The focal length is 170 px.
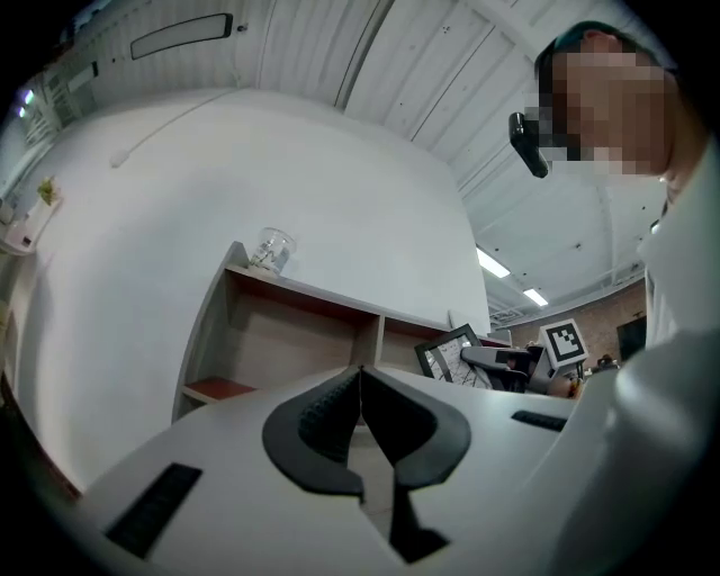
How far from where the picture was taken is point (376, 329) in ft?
1.093

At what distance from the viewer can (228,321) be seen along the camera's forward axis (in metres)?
0.321

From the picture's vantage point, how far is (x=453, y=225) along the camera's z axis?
85.0 centimetres

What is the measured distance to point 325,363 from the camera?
38.5 cm

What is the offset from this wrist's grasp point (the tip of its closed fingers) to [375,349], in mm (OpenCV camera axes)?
(26, 68, 201)

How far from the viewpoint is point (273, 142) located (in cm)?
60.0

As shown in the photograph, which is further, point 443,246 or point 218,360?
point 443,246

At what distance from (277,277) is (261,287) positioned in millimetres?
57

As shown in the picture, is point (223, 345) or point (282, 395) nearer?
point (282, 395)

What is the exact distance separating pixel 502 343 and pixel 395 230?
572 millimetres

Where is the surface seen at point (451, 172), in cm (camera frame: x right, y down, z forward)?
(93.3, -111.7, 137.4)

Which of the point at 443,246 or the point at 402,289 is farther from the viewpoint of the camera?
the point at 443,246

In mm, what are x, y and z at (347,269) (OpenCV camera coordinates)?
(-30, -47, 495)

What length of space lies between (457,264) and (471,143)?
134.0 centimetres

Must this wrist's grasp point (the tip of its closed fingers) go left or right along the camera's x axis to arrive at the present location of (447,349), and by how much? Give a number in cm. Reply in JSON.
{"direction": "right", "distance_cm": 15.1}

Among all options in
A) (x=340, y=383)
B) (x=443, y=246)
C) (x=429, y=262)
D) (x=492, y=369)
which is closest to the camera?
(x=340, y=383)

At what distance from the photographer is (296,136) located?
26.36 inches

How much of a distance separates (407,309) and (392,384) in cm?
46.6

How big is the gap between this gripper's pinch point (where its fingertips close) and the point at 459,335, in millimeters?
242

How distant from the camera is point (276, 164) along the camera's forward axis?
1.808 ft

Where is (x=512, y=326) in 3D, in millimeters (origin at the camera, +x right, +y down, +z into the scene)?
(4358, 1167, 3731)

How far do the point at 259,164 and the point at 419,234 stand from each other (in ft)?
2.326

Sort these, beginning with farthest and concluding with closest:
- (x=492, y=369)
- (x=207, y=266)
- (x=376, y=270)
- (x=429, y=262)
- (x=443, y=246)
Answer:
(x=443, y=246) → (x=429, y=262) → (x=376, y=270) → (x=207, y=266) → (x=492, y=369)

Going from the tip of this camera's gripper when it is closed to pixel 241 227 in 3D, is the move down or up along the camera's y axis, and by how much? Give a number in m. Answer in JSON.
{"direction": "up", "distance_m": 0.218}

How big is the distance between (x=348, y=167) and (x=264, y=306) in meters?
0.702

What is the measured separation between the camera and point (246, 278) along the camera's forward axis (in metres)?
0.279

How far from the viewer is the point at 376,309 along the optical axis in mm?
339
